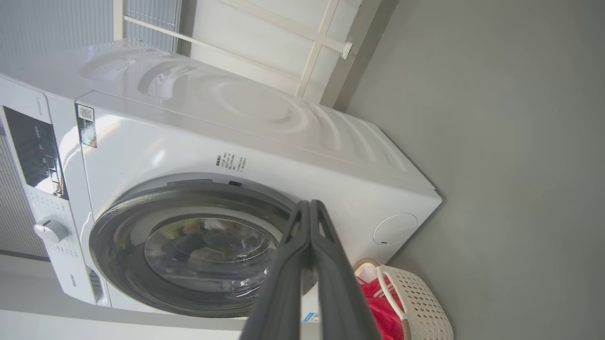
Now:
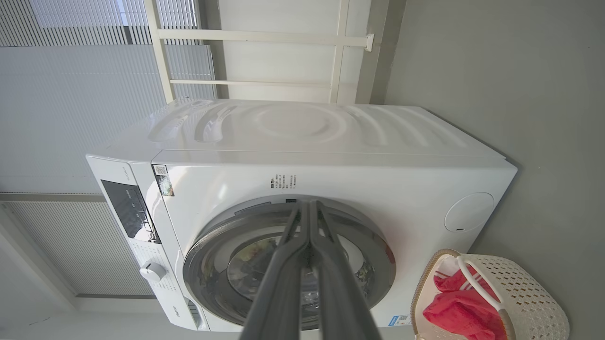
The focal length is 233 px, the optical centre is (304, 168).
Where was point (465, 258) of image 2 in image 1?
[384, 269]
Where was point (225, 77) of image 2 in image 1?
[190, 34]
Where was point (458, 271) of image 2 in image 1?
[375, 279]
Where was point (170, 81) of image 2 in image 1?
[124, 17]
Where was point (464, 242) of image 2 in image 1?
[384, 255]
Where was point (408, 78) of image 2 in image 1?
[372, 95]
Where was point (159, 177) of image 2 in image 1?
[81, 121]
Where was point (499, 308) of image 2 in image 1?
[403, 317]
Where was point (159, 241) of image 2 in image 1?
[66, 196]
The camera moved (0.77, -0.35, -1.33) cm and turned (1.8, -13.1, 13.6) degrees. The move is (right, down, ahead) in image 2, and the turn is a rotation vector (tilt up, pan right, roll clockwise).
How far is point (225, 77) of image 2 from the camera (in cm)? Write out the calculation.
Match in image 1: (190, 34)
Lens distortion: small
Without the rotation = (190, 34) rotated by (-1.8, 13.1, -13.6) degrees = (227, 76)
Disparity in x = 227 − 225 = 2 px, too small to triangulate
Depth by eye ≈ 106.9 cm
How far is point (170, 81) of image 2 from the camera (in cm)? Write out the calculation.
Match in image 1: (124, 17)
Lens distortion: too large to triangulate
Depth by eye ≈ 100.3 cm
